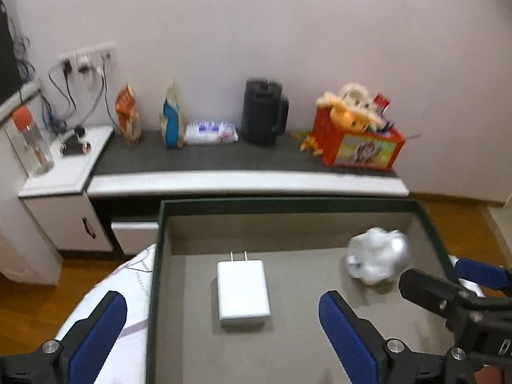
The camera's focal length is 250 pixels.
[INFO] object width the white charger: 39 mm
